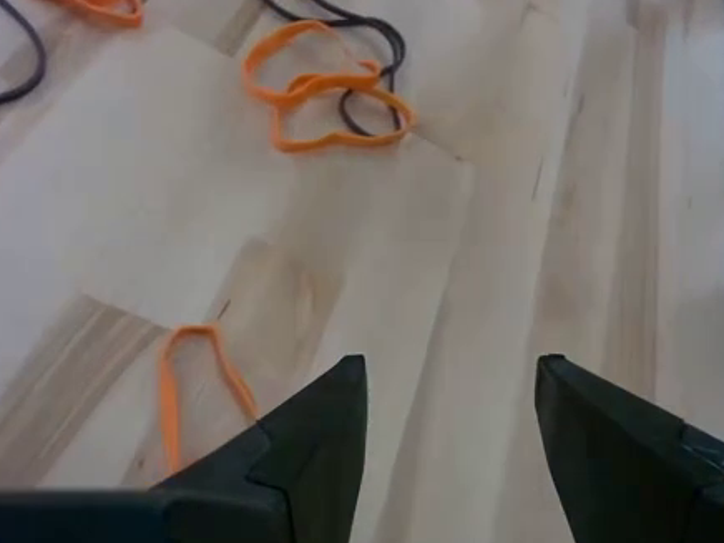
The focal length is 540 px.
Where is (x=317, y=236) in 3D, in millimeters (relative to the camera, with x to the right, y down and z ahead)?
(-18, -15, 234)

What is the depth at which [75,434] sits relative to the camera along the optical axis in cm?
17.8

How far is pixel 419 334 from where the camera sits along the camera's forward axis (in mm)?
231

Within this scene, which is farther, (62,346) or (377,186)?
(377,186)

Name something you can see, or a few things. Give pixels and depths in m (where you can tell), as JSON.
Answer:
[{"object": "orange-and-dark knot", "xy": [326, 88], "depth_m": 0.265}, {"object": "orange band", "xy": [193, 387]}]

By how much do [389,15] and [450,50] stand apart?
0.04m

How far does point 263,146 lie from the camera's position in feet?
0.80

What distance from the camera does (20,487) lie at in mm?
173

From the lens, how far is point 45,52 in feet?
0.74

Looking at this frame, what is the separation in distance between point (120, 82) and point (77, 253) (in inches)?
3.11

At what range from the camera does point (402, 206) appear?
0.835 ft

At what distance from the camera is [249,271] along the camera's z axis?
0.22 metres

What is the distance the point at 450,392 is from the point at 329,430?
159 mm

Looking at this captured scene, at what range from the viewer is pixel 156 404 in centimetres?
18.9

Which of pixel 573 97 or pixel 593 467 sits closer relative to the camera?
pixel 593 467

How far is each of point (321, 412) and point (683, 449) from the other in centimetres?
4.9

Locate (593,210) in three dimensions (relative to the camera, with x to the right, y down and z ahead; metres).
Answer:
(0.132, -0.035, 0.297)

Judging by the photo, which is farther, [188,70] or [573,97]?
[573,97]
